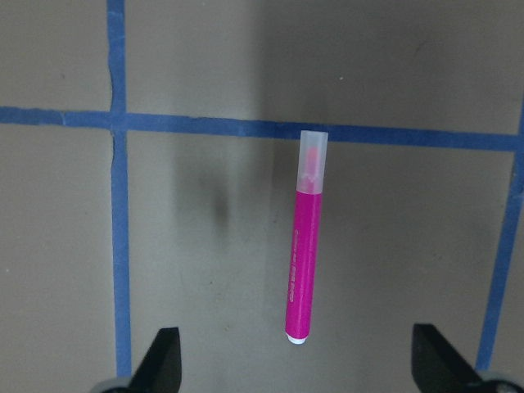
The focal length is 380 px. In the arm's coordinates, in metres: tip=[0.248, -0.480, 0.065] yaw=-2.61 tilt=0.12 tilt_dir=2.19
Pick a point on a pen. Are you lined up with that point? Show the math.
Pen: at (303, 263)
Where the gripper would land: (283, 267)
Offset right in the image ≈ 0.011 m
Offset up in the image ≈ 0.007 m
Image right, in the arm's axes = (cos(yaw), sin(yaw)) = (cos(-2.61), sin(-2.61)) = (-0.862, -0.507)
Image up, in the arm's axes = (-sin(yaw), cos(yaw)) = (0.507, -0.862)
Move = offset right × image right + offset up × image up = 0.011 × (-0.862, -0.507) + 0.007 × (0.507, -0.862) = (-0.006, -0.012) m
Target = tip + move = (0.248, -0.480) + (-0.006, -0.012) = (0.242, -0.492) m
Distance to move = √((-0.006)² + (-0.012)²) = 0.013 m
Lined up (within 0.02 m)? 0.013 < 0.02, so yes
